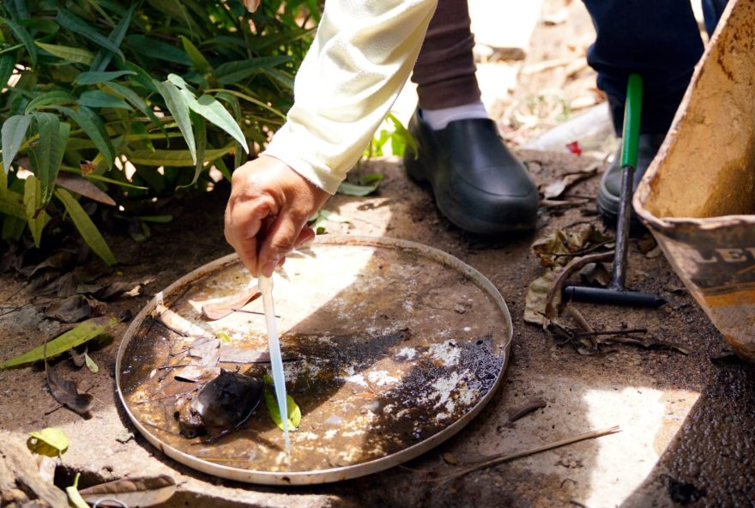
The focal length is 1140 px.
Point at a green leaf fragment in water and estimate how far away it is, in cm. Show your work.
Location: (275, 409)
Opposite edges: (264, 376), (296, 427)
Size in the image = √((296 − 264)² + (427 − 376)²) = 60 px
Real size ≈ 7.9 cm
Depth = focal length × real size ÷ size in the image = 1140 × 7.9 ÷ 60 = 150.1 cm
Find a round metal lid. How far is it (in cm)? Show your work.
Location: (339, 359)
Opposite edges: (119, 386), (510, 331)
Size in the image = √((510 − 119)² + (386 − 331)²) = 395 px
Real size ≈ 55.6 cm
Depth = focal length × real size ÷ size in the image = 1140 × 55.6 ÷ 395 = 160.5 cm
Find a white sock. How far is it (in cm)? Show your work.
Location: (453, 114)
Opposite edges: (423, 119), (484, 109)
Size in the image = √((484 − 423)² + (119 − 109)²) = 62 px
Real size ≈ 11.2 cm
Depth = focal length × real size ÷ size in the image = 1140 × 11.2 ÷ 62 = 205.9 cm
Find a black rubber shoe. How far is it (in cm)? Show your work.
Location: (473, 177)
Opposite edges: (409, 122), (533, 226)
Size in the image = √((533 − 409)² + (226 − 122)²) = 162 px
Real size ≈ 27.8 cm
Depth = focal length × real size ÷ size in the image = 1140 × 27.8 ÷ 162 = 195.6 cm
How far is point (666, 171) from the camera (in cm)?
128.1
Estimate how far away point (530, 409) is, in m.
1.498
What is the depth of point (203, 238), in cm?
197.4
